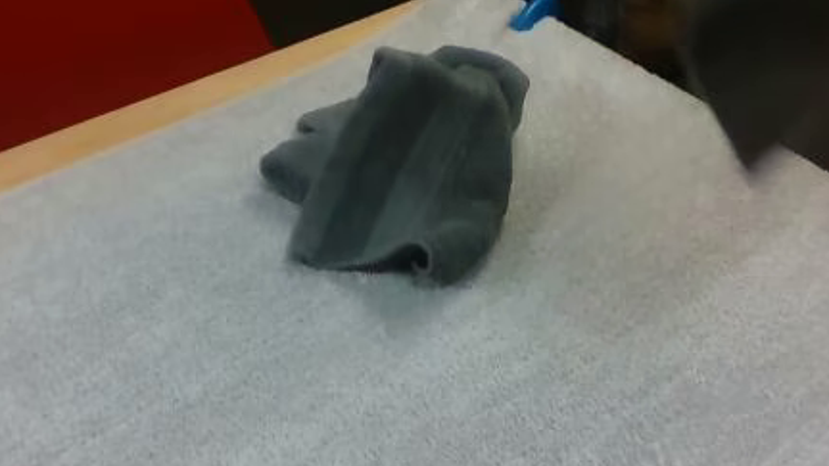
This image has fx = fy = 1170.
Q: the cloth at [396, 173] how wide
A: Around 13.2 cm.
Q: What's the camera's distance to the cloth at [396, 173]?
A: Around 64.5 cm.
